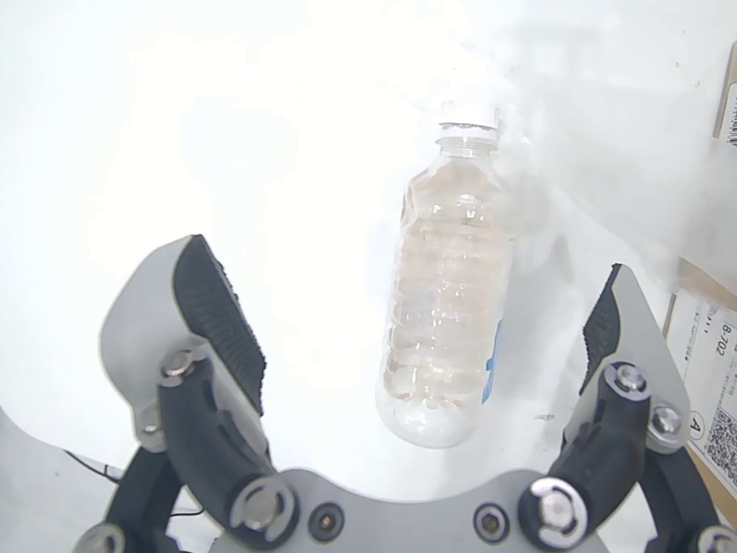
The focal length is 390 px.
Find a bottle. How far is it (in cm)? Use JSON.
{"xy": [457, 208], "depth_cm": 18.0}
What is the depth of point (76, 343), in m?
0.280
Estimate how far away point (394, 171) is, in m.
0.237
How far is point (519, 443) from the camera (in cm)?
27.1
